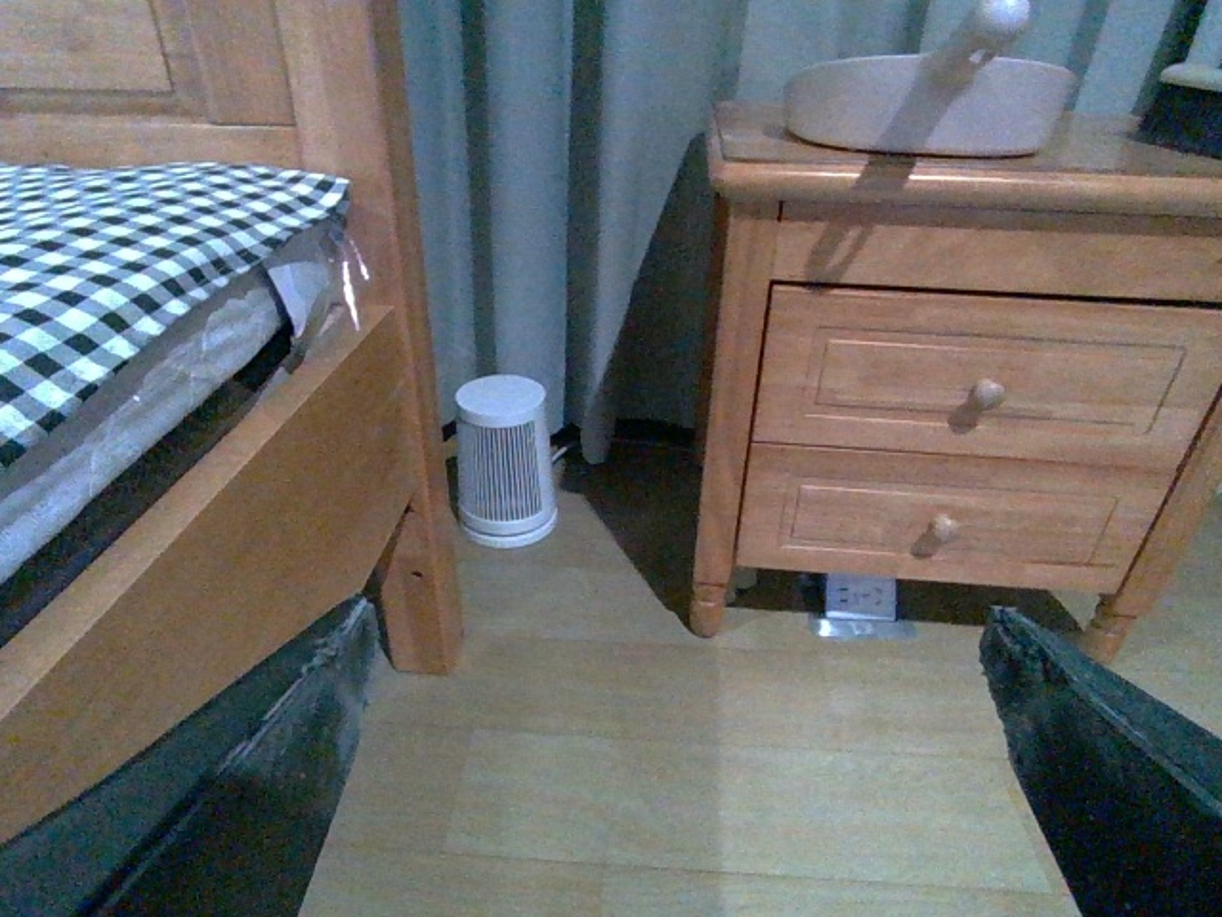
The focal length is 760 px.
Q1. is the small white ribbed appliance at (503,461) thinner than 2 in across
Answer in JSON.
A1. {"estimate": false}

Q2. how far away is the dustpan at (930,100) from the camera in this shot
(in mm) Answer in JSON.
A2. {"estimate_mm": 562}

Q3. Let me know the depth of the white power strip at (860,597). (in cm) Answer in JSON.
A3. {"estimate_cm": 88.0}

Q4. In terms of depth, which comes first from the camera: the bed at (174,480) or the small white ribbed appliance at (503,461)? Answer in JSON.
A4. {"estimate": "bed"}

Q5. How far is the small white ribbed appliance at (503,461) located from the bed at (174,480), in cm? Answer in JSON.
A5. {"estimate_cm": 57.2}

